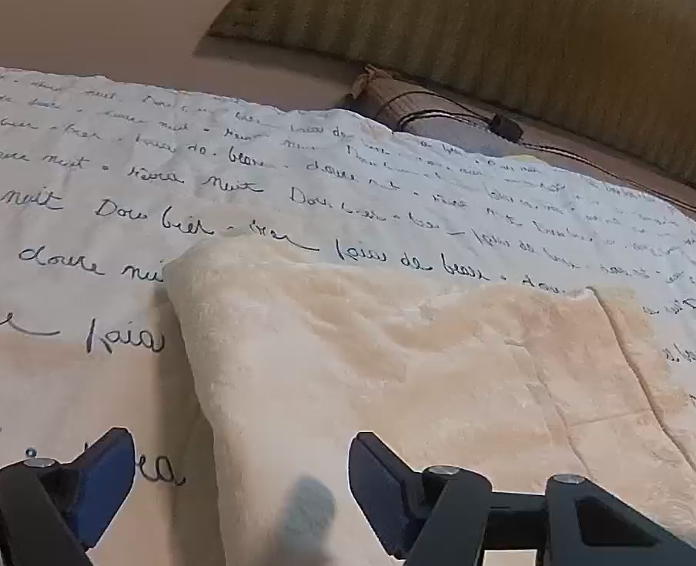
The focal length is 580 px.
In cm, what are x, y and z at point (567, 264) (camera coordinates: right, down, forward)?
(20.8, -1.9, 51.7)

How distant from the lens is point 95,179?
37.8 cm

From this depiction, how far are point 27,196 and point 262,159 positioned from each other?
0.223 metres

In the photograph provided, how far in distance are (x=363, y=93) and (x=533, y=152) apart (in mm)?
427

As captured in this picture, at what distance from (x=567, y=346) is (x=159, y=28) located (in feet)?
4.339

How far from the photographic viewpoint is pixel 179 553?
6.71 inches

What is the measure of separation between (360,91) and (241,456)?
1287 millimetres

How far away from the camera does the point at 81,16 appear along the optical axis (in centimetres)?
121.5

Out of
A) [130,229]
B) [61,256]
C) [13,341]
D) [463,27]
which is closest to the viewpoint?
[13,341]

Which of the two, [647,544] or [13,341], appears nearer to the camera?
[647,544]

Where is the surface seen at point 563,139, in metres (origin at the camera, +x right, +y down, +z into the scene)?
(0.654, -0.423, 1.598)

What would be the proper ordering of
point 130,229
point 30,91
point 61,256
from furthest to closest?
point 30,91 > point 130,229 > point 61,256

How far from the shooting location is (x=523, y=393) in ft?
0.862

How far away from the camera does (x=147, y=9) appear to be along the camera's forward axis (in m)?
1.249

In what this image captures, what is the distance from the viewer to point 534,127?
1.557 metres

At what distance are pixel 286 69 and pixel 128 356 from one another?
1306 mm

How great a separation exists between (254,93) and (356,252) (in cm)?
115.1

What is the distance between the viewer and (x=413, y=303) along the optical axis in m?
0.281

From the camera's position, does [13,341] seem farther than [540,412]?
No

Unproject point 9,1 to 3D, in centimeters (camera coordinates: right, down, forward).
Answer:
(-81.5, -73.2, 113.9)

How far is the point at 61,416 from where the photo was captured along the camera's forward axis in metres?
0.199

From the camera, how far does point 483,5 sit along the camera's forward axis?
4.550 feet

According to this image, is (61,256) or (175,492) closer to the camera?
(175,492)
